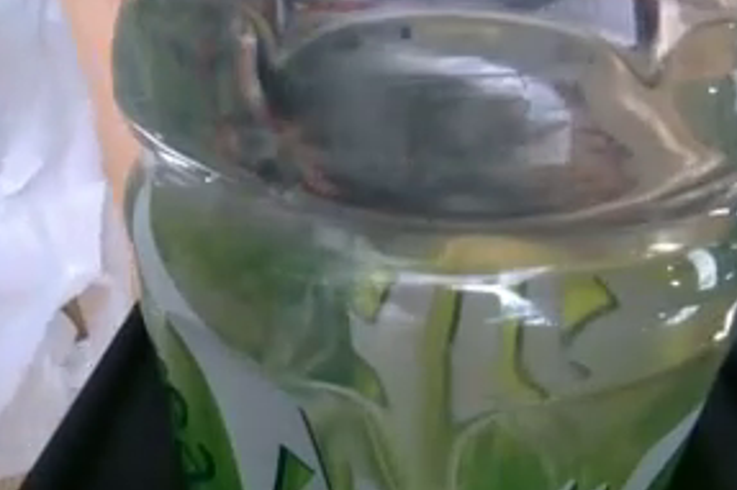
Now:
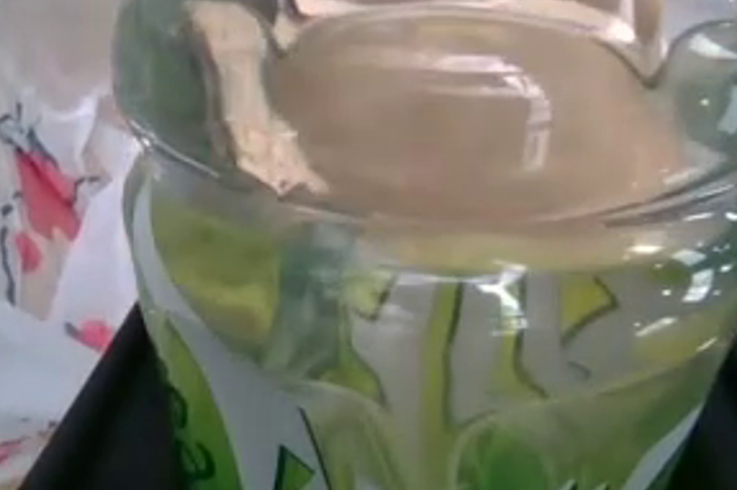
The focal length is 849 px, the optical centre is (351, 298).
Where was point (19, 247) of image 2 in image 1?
out of view
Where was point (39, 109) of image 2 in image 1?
out of view
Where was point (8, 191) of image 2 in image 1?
out of view
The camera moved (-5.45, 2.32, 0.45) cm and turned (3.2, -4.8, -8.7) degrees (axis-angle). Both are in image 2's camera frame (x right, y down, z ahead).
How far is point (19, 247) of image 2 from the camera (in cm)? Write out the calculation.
Same point in image 1: out of view, so can't triangulate
Depth ≈ 30.9 cm
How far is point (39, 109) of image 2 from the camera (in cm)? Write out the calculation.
Same point in image 1: out of view, so can't triangulate
Depth ≈ 34.7 cm
